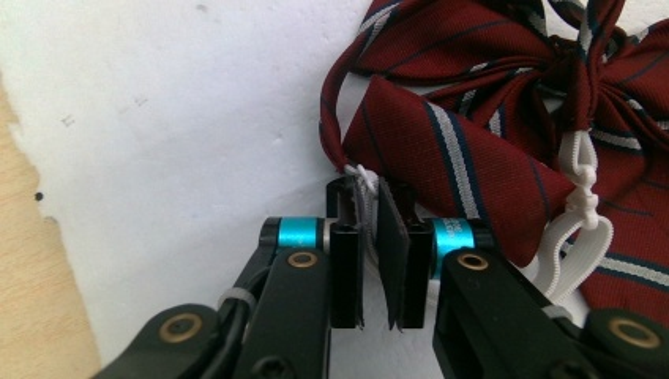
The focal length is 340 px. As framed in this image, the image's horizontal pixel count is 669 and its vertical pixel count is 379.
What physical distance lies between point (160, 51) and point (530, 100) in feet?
0.428

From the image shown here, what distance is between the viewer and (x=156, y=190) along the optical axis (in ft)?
0.396

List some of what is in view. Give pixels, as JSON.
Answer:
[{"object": "white strap", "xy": [363, 183]}]

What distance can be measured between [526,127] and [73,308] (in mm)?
181

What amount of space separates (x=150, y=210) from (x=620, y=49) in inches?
6.55

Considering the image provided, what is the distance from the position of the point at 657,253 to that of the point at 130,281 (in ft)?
0.584

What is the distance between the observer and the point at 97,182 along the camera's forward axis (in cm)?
12.1

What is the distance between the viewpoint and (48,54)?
0.126 meters

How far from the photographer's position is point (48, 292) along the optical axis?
0.134 m

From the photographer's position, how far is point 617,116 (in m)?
0.107

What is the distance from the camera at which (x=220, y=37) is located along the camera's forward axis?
12.3 centimetres

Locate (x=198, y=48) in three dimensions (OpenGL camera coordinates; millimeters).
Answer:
(-49, 51, -123)

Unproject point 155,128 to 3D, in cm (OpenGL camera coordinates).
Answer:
(-6.4, 2.1, -12.2)

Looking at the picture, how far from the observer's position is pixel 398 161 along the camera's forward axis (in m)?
0.097

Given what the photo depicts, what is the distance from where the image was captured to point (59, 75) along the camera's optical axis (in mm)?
125
